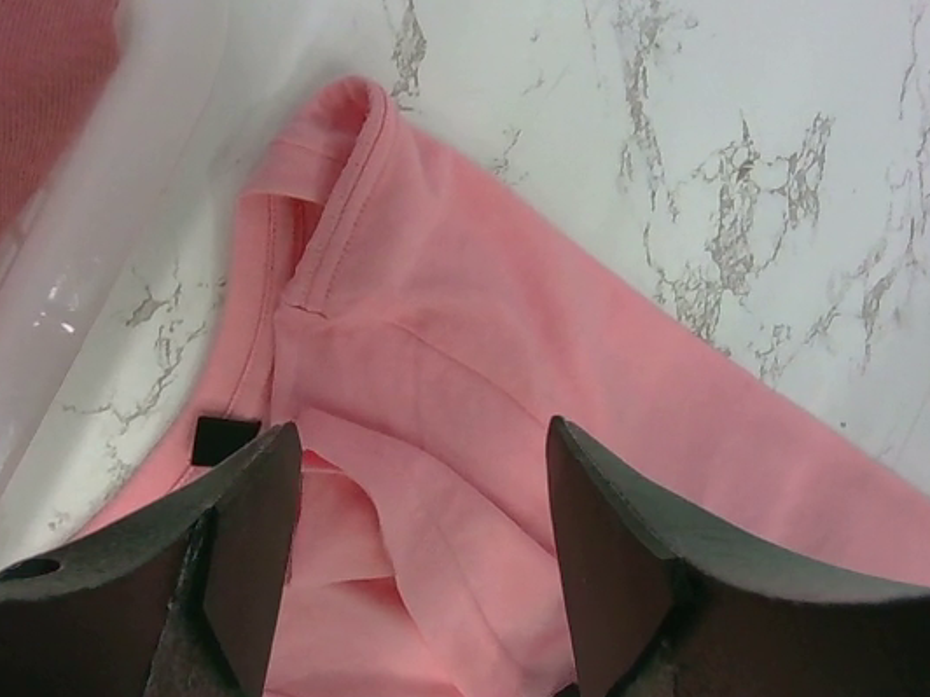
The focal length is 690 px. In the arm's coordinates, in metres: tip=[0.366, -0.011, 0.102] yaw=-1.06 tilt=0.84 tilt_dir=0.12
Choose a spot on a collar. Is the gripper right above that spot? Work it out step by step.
Collar: pixel (357, 128)
Going straight down, the gripper lands at: (319, 381)
Offset right in the picture ≈ 0.012 m
Offset up in the picture ≈ 0.083 m
Picture right, in the arm's axes = (cos(yaw), sin(yaw)) = (cos(-1.06), sin(-1.06)) = (0.489, -0.872)
Picture up, in the arm's axes = (-sin(yaw), cos(yaw)) = (0.872, 0.489)
Move = offset right × picture right + offset up × picture up = 0.012 × (0.489, -0.872) + 0.083 × (0.872, 0.489) = (0.078, 0.030) m
New position = tip + move = (0.366, -0.011) + (0.078, 0.030) = (0.444, 0.019) m
Distance to move = √(0.078² + 0.030²) = 0.084 m
Lined up (within 0.02 m)? 0.084 ≥ 0.02, so no
